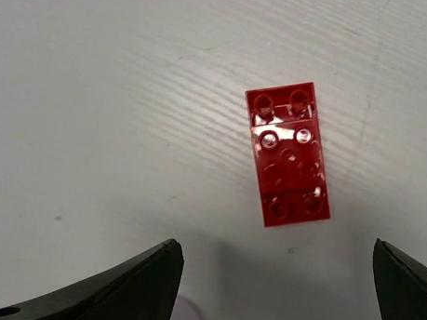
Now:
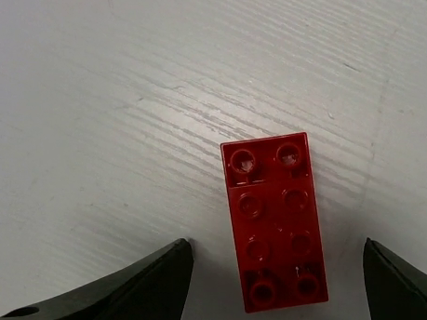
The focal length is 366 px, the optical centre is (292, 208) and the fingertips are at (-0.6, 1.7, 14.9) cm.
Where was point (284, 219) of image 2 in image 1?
[295, 151]
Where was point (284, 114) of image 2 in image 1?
[296, 71]
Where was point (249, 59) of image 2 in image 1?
[267, 25]
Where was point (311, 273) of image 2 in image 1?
[316, 195]
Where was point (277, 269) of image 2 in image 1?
[289, 194]
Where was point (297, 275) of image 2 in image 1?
[304, 199]
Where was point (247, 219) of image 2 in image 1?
[266, 149]
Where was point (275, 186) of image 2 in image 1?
[288, 125]
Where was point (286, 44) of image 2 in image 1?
[297, 12]
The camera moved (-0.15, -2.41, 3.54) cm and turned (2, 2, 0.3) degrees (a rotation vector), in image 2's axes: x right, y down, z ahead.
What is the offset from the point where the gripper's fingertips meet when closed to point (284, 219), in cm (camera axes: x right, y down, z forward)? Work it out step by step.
Match in image 1: (295, 151)
Lens distortion: small
Without the rotation = (295, 151) rotated by (-2, -2, -0.3) degrees = (282, 164)
Disparity in y = 164 - 219 = -55 px
Pixels from centre = 164 - 208 = -44 px
Depth = (focal length * move down - pixels from centre * move ahead) / disparity = (366 * (-2.41) - (-44) * 3.54) / (-55) = (-882.06 - (-155.76)) / (-55) = -726.3 / (-55) = 13.2 cm
Right of the camera = (x - centre x) * depth / focal length = (284 - 292) * 13.2 / 366 = -0.3 cm
Down from the camera = (y - centre y) * depth / focal length = (219 - 208) * 13.2 / 366 = 0.4 cm
From the fingertips = (right, down, depth) - fingertips = (-0.3, 0.4, 13.2) - (-0.6, 1.7, 14.9) = (0.3, -1.3, -1.7) cm
Between the fingers? no
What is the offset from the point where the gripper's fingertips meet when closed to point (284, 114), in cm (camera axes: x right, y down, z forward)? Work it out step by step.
Match in image 1: (296, 71)
Lens distortion: small
Without the rotation = (296, 71) rotated by (-2, -2, -0.3) degrees = (283, 85)
Disparity in y = 85 - 114 = -29 px
Pixels from centre = 85 - 208 = -123 px
Depth = (focal length * move down - pixels from centre * move ahead) / disparity = (366 * (-2.41) - (-123) * 3.54) / (-29) = (-882.06 - (-435.42)) / (-29) = -446.64 / (-29) = 15.4 cm
Right of the camera = (x - centre x) * depth / focal length = (284 - 292) * 15.4 / 366 = -0.3 cm
Down from the camera = (y - centre y) * depth / focal length = (114 - 208) * 15.4 / 366 = -4.0 cm
From the fingertips = (right, down, depth) - fingertips = (-0.3, -4.0, 15.4) - (-0.6, 1.7, 14.9) = (0.3, -5.7, 0.5) cm
Between the fingers? no
